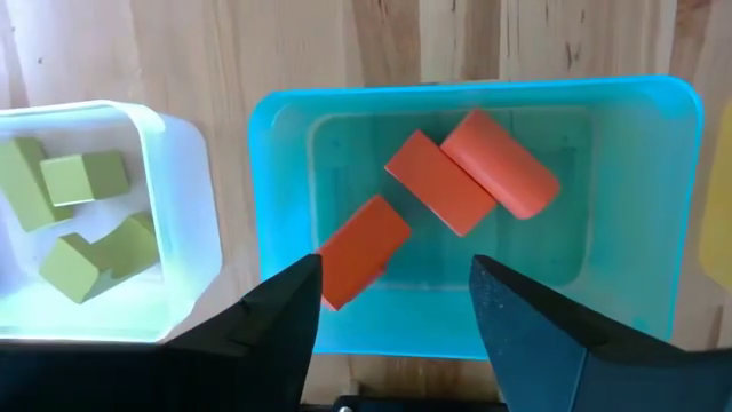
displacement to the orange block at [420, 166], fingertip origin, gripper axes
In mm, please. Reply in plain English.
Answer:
Approximately 18 millimetres to the right, 8 millimetres up and 103 millimetres forward.
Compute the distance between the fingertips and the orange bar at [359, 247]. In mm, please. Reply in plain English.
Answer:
Distance is 91 millimetres.
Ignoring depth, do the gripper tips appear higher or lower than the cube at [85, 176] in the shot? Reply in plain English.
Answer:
In the shot, the gripper tips appear lower than the cube at [85, 176].
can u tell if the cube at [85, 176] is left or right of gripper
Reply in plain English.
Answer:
Left, as far as I can tell.
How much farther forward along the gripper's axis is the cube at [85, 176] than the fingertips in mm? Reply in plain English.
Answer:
120 millimetres along the approach axis.
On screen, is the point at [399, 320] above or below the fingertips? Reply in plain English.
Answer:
In the frame, the point at [399, 320] is below the fingertips.
